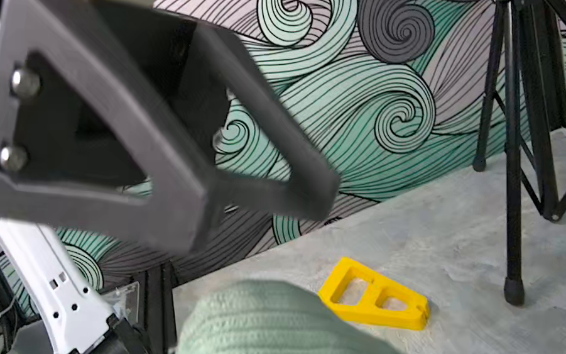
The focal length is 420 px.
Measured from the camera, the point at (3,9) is 3.8 inches away.
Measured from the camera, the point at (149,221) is 4.0 inches away.
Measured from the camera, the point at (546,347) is 20.4 inches away.
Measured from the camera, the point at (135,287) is 26.9 inches away.
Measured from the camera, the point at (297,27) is 27.2 inches away.
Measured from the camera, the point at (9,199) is 4.4 inches away.
